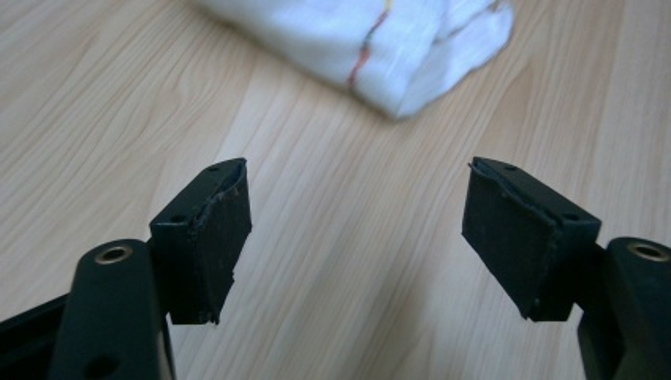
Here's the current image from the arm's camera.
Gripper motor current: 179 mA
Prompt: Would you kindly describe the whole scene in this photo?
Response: Two black gripper fingers reach in from the lower left and lower right, with an open gap between them. Beyond them, a white folded cloth with a stripe of red and yellow lies on a pale wood-grain surface. The cloth is partly cut off by the top of the photo.

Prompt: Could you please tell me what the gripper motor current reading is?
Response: The gripper motor current reading is 179 mA.

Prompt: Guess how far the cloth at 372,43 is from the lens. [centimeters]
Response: 17.8cm

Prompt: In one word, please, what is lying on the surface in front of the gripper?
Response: Cloth

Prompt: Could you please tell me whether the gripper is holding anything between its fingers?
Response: No, there is nothing between the gripper's fingers.

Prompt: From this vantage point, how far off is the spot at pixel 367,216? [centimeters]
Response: 14.4cm

